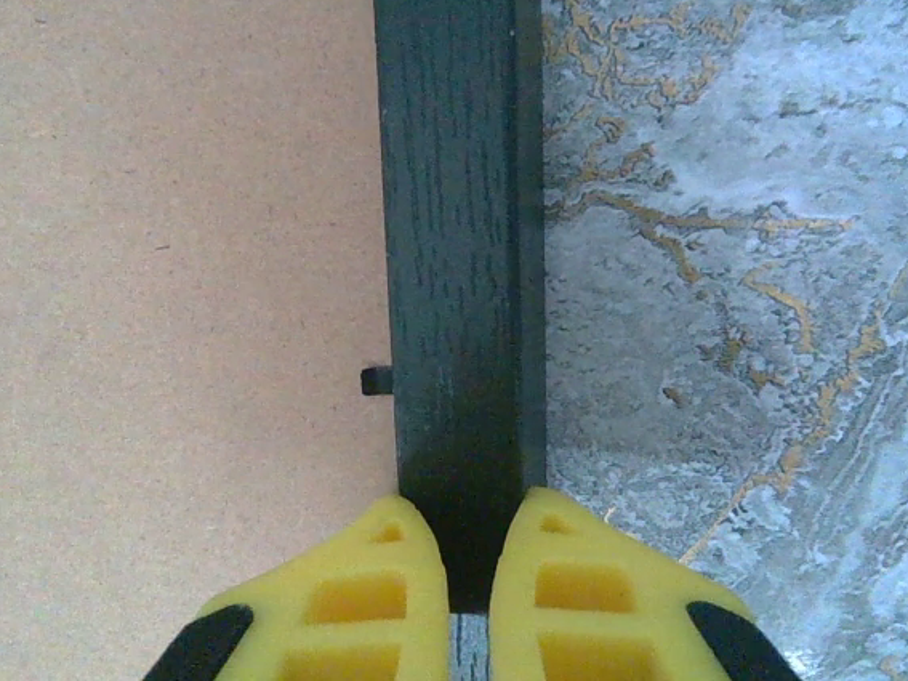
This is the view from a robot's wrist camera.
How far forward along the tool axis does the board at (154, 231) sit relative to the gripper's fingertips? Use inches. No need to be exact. 2 in.
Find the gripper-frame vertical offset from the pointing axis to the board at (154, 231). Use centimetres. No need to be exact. Up: 3 cm.
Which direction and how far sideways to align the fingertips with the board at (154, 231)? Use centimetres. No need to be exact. Left: 6 cm.
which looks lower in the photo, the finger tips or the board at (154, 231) The finger tips.
